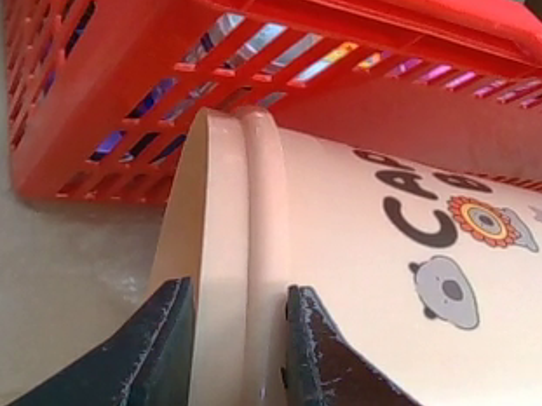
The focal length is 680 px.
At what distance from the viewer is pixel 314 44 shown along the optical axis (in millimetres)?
216

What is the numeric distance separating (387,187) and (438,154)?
16.0 cm

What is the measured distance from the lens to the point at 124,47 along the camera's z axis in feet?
0.68

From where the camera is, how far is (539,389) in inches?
6.21

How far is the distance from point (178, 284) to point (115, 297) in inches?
8.87

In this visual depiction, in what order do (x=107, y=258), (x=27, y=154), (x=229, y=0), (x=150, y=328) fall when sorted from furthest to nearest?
1. (x=107, y=258)
2. (x=27, y=154)
3. (x=229, y=0)
4. (x=150, y=328)

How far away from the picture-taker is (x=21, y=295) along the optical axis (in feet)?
1.08

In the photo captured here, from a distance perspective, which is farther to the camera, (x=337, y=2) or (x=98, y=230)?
(x=98, y=230)

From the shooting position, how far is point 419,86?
25.5 centimetres

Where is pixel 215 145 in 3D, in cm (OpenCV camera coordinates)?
(-1.3, -1.4, 16.3)

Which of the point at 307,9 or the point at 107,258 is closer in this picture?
the point at 307,9

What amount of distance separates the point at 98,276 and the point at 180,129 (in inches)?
4.74

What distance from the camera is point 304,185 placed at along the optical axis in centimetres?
17.3

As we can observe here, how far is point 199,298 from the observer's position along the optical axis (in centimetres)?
14.0

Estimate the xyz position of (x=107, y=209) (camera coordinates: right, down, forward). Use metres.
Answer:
(-0.089, 0.004, 0.372)

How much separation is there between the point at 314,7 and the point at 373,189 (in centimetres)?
5.1

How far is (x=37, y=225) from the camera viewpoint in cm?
34.6

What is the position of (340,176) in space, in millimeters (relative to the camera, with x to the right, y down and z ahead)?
(19, -7, 184)

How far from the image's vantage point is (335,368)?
9.7 centimetres

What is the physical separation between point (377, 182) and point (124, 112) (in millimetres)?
102

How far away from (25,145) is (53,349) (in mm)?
99

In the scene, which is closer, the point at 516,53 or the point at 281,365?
the point at 281,365

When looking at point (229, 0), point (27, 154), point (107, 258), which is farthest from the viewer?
point (107, 258)
